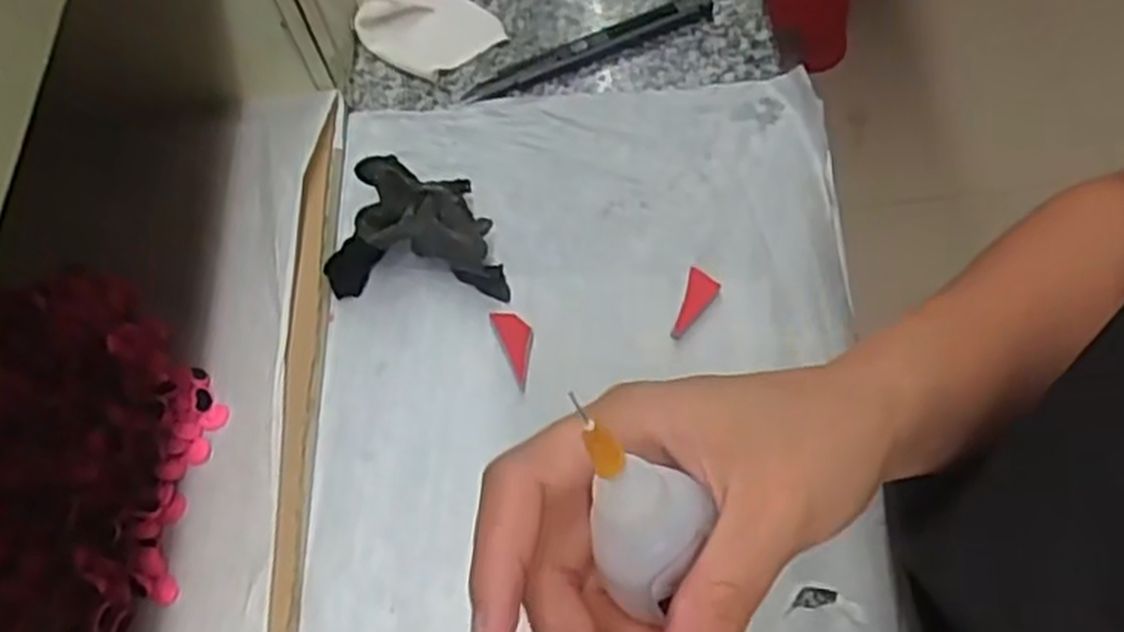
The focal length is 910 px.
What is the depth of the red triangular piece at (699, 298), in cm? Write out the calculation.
Edge pixels: (699, 267), (677, 340)
Real size ~ 3.4 cm
Apparent size = sqrt((699 - 677)**2 + (340 - 267)**2) = 76 px
Distance from the camera = focal length * real size / apparent size = 910 * 3.4 / 76 = 40.7 cm
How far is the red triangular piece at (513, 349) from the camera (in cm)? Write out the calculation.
Edge pixels: (490, 312), (524, 391)
Real size ~ 3.8 cm
Apparent size = sqrt((524 - 490)**2 + (391 - 312)**2) = 86 px
Distance from the camera = focal length * real size / apparent size = 910 * 3.8 / 86 = 40.2 cm
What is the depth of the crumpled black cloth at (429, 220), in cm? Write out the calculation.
Edge pixels: (324, 266), (503, 266)
Real size ~ 8.3 cm
Apparent size = 503 - 324 = 179 px
Distance from the camera = focal length * real size / apparent size = 910 * 8.3 / 179 = 42.2 cm
